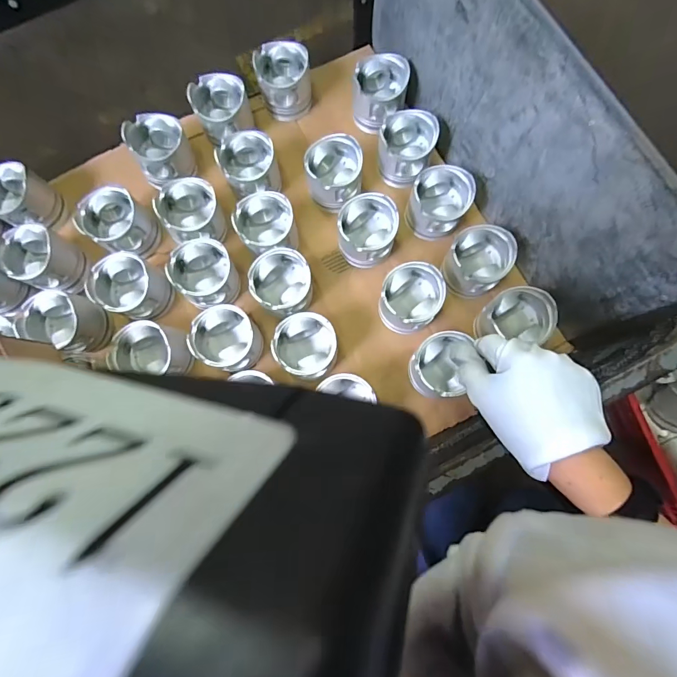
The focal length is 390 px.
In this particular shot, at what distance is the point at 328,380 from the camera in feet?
1.81

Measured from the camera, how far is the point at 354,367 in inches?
24.94

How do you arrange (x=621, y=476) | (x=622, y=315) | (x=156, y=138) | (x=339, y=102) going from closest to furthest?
(x=621, y=476), (x=622, y=315), (x=156, y=138), (x=339, y=102)

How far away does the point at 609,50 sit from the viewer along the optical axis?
53.68 inches

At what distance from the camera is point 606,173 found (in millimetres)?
430

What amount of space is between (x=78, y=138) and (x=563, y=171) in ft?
4.63

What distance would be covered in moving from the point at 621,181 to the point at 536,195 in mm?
123

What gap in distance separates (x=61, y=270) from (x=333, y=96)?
1.838 feet

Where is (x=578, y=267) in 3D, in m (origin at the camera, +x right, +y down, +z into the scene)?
(0.326, -0.096, 0.523)

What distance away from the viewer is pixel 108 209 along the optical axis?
24.47 inches

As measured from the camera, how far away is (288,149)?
0.69 meters

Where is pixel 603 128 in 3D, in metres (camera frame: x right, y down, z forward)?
(0.280, -0.222, 0.406)

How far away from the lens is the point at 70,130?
1.21 metres

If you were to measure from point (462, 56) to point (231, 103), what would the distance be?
38.9cm

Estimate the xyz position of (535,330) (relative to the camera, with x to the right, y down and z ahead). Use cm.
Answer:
(28.5, -1.2, 55.8)

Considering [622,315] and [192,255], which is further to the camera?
[192,255]

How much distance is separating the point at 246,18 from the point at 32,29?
61.1 cm

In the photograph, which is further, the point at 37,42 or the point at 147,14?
the point at 147,14

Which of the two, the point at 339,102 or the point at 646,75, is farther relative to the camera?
the point at 646,75

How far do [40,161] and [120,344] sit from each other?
103.0cm

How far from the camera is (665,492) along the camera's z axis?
82.3 cm

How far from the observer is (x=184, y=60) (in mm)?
1302

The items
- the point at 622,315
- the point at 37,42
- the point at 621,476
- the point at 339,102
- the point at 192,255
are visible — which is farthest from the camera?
the point at 37,42
